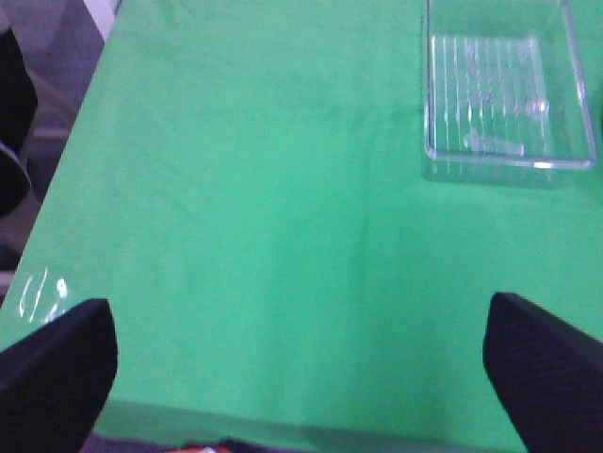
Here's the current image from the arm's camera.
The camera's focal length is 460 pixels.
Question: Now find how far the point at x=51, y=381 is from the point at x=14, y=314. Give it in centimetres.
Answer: Around 34.4 centimetres.

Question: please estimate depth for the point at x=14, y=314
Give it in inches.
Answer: Approximately 14.9 inches.

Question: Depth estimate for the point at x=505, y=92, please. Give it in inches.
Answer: Close to 18.2 inches.

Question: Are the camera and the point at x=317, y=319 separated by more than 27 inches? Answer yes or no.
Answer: No

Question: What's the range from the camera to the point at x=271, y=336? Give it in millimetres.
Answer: I'd estimate 365 millimetres.

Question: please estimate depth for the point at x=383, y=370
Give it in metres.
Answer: Close to 0.350 metres.

